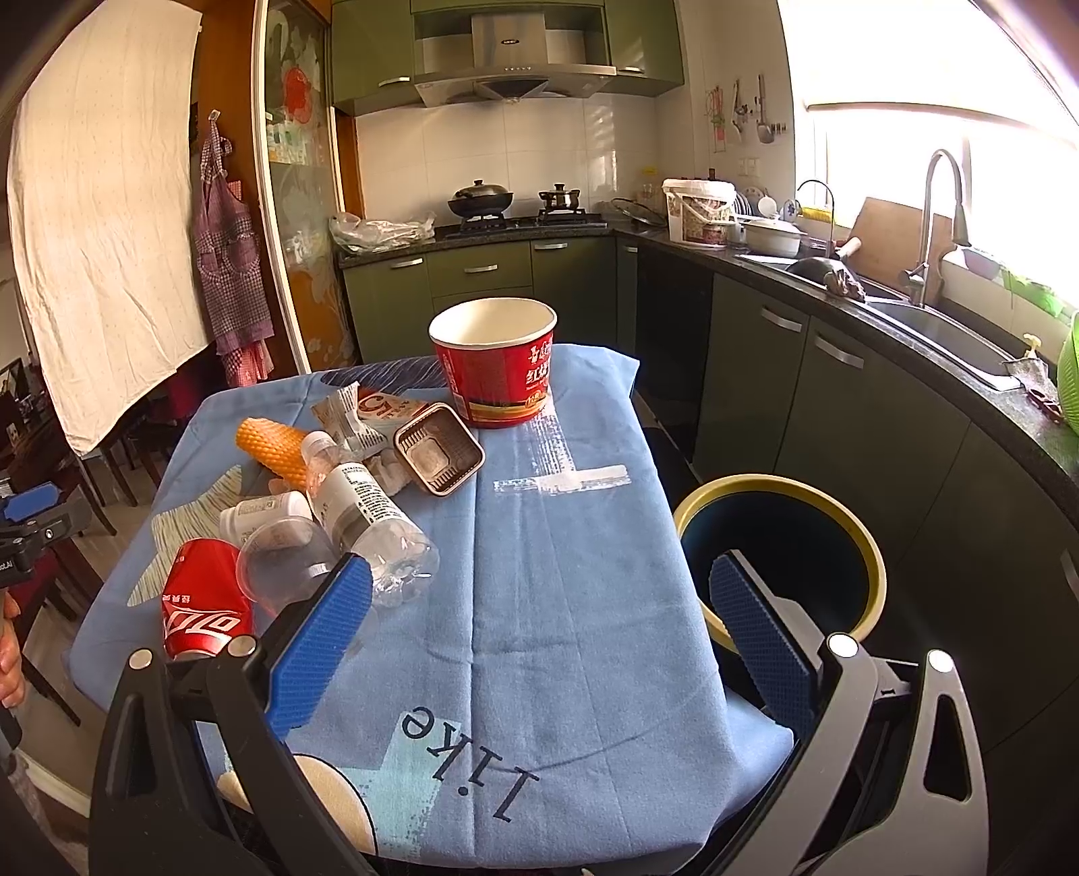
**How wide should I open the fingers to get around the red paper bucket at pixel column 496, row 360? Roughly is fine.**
112 mm

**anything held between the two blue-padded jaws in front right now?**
No, nothing held

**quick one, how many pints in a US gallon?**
8 pints

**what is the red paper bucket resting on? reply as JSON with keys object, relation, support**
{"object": "red paper bucket", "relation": "on", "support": "table with blue cloth"}

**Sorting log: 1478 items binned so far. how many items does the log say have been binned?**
The log says 1478 items have been binned.

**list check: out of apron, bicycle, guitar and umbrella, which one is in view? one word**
Apron

